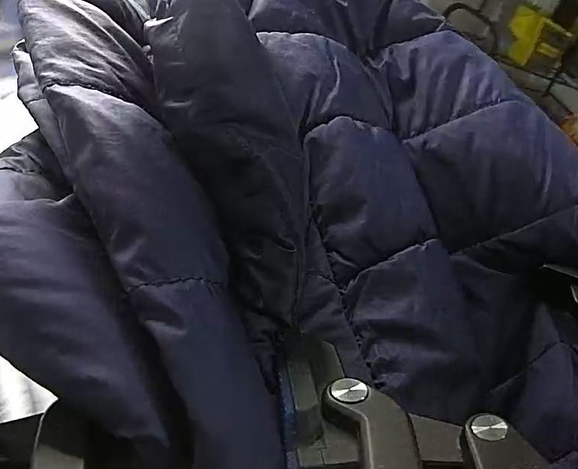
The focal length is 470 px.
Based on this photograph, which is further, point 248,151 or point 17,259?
point 248,151

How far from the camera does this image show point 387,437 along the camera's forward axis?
2.87 inches

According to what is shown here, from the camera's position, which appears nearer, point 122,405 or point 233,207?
point 122,405

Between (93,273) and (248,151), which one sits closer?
(93,273)

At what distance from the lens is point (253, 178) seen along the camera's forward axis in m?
0.109

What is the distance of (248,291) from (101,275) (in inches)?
1.53

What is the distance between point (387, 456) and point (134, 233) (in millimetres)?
59

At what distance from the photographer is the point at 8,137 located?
371mm

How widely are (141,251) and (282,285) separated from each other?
0.042 meters

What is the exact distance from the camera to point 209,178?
4.22 inches

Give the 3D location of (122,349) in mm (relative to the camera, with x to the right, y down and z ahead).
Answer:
(-29, 21, 77)

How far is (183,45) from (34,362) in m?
0.080

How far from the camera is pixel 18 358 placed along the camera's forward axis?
6.9cm

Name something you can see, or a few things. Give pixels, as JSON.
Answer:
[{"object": "navy puffer jacket", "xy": [373, 176]}]

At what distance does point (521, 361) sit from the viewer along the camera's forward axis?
160 millimetres

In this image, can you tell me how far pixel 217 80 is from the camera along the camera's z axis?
0.104 metres

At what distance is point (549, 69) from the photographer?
216.1cm

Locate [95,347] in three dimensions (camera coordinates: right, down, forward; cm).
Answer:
(-3.2, 2.0, 7.3)
